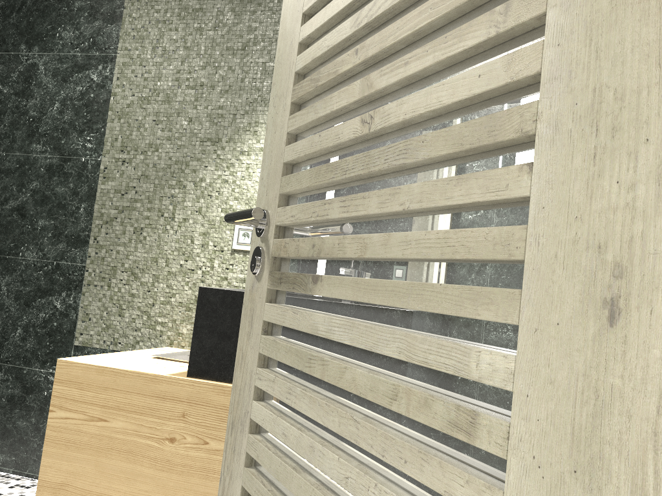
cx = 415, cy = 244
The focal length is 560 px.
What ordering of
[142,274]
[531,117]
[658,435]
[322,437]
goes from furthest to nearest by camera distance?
[142,274], [322,437], [531,117], [658,435]

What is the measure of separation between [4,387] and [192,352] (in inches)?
63.4

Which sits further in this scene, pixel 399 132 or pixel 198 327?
pixel 198 327

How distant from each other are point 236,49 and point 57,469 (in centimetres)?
199

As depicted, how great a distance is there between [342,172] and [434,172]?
0.78ft

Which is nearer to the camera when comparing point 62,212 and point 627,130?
point 627,130

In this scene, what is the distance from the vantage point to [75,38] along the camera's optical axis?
9.95ft

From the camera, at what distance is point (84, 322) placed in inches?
111

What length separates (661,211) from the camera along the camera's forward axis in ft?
1.48

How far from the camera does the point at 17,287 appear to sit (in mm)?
2934

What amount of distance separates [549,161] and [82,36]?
329 cm

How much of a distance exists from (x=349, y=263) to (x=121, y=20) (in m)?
2.79

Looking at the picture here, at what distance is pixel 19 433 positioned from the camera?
284 cm

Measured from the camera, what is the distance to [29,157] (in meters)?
3.01

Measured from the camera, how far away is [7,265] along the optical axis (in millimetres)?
2961

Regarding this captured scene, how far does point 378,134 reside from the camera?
890mm

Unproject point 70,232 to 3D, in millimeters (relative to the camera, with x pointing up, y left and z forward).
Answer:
(56, 1773, 2903)

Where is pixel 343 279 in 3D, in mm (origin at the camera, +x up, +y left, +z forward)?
(-57, 113, 885)

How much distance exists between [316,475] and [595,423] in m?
0.58

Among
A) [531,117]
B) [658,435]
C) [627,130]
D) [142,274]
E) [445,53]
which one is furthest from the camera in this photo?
[142,274]

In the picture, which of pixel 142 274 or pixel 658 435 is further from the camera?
pixel 142 274

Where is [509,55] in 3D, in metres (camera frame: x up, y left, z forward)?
(0.21, -0.10, 0.63)

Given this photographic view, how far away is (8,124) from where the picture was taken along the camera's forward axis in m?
3.06
